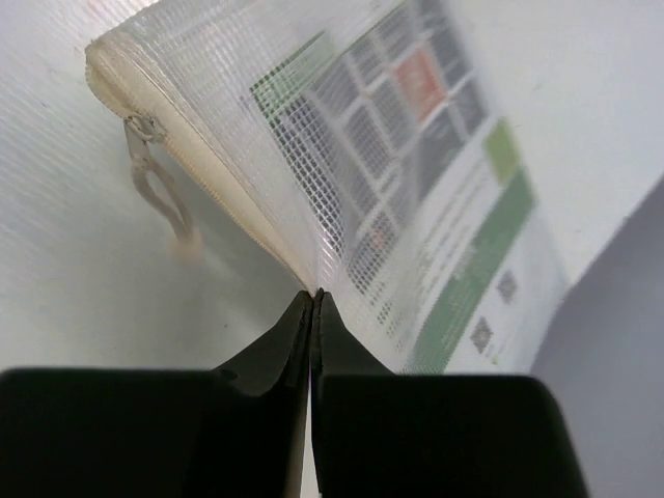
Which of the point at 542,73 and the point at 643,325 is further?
the point at 643,325

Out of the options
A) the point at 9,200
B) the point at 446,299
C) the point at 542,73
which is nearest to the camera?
the point at 9,200

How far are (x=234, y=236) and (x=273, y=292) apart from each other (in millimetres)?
44

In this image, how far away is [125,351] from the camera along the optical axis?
23.6 cm

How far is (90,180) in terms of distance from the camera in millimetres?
206

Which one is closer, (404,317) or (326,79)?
(326,79)

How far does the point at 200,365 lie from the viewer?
256 mm

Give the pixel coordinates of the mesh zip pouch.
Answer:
(415, 155)

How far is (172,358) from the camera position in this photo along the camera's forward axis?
0.248 m

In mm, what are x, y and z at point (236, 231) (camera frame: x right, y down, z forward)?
(-57, -14, 241)

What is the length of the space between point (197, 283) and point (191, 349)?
4.3 centimetres

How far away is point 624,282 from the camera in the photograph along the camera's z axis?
0.394 metres

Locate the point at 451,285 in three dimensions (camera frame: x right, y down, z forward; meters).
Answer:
(0.079, 0.020, 0.268)

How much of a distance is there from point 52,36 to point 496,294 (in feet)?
0.996

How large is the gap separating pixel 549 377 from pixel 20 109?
44.6 centimetres

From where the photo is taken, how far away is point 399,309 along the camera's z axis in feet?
0.790

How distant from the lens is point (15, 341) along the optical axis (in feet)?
0.702

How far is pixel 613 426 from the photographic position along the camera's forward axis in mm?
328
